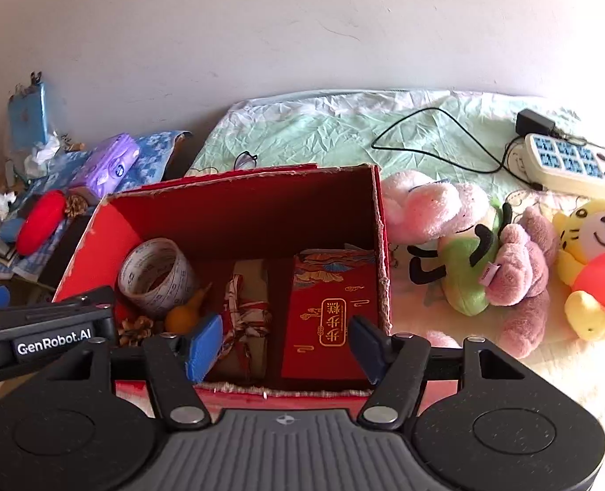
Can you tell how far the spot at [221, 61] is from the camera? around 23.7 inches
Need the farther of the spot at [276, 88] and the spot at [567, 213] from the camera. the spot at [276, 88]
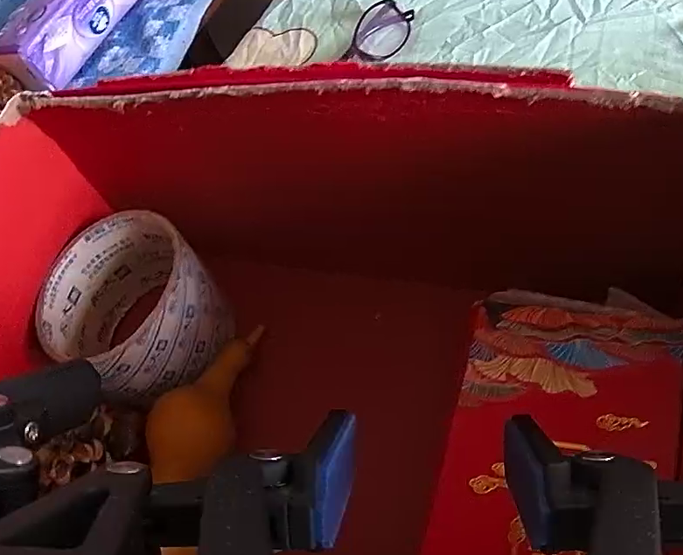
Can you tell how far the spot at [507, 378] is from the camera? around 8.9 inches
Need the farther of the spot at [96, 290] and the spot at [9, 8] from the camera. the spot at [9, 8]
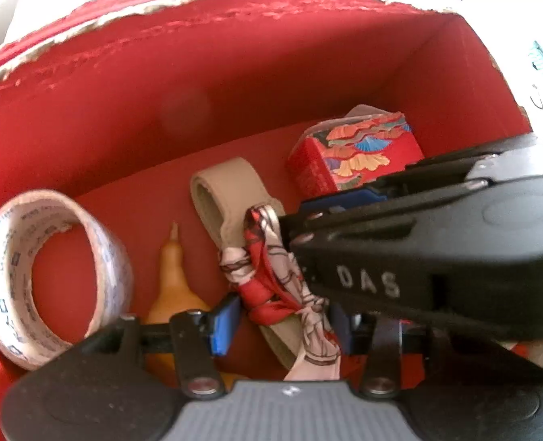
Can you tell how far the spot at [218, 84] is from the camera? around 5.4 inches
Need the farther of the spot at [465, 31] and the spot at [195, 52] from the camera. the spot at [465, 31]
